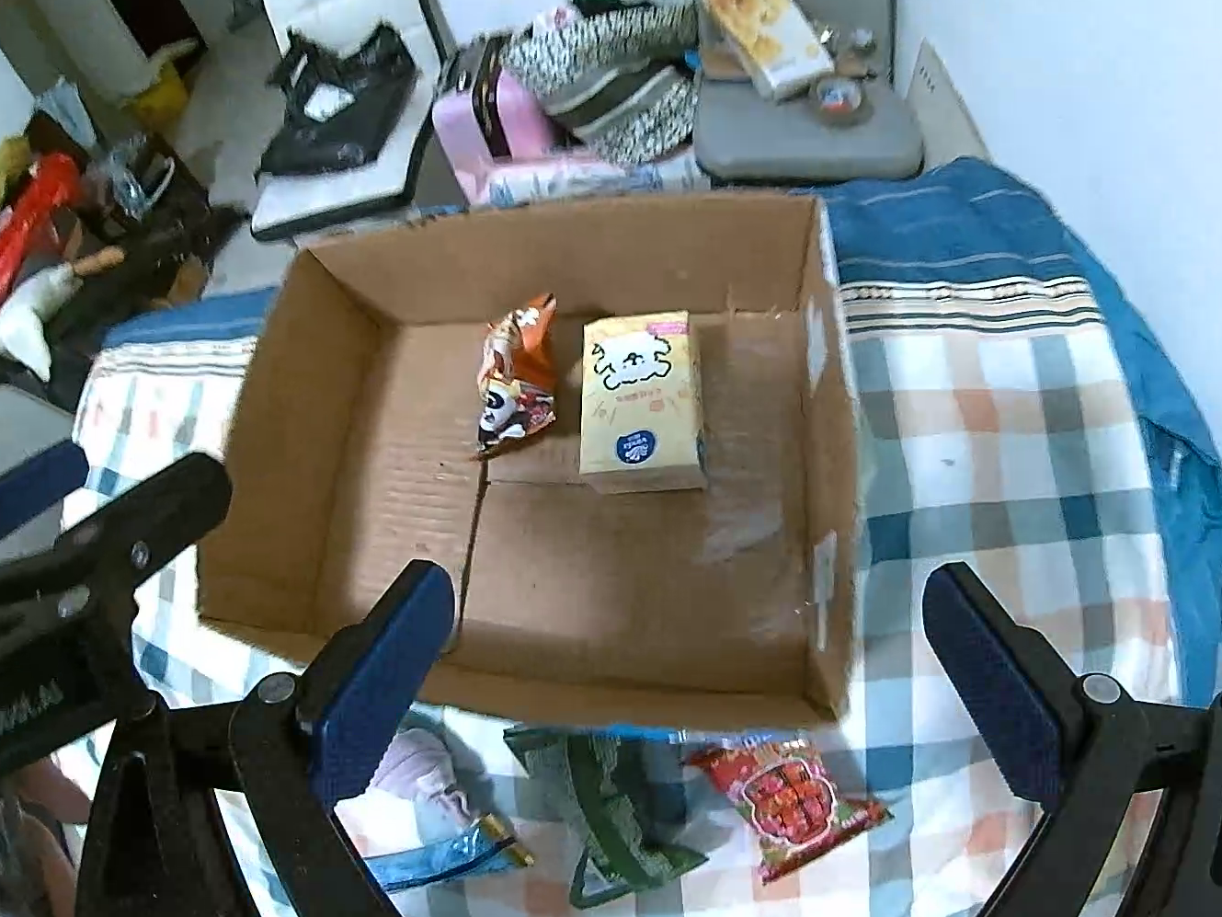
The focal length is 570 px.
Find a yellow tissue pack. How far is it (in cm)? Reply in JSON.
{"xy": [641, 400], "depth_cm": 29.2}
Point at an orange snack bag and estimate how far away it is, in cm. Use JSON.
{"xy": [517, 377], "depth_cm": 32.0}
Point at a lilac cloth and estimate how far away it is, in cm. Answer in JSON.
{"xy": [420, 773], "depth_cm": 24.9}
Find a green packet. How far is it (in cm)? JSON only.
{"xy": [613, 809], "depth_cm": 22.3}
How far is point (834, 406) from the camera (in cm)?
23.8
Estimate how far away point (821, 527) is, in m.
0.259
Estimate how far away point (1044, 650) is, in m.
0.069
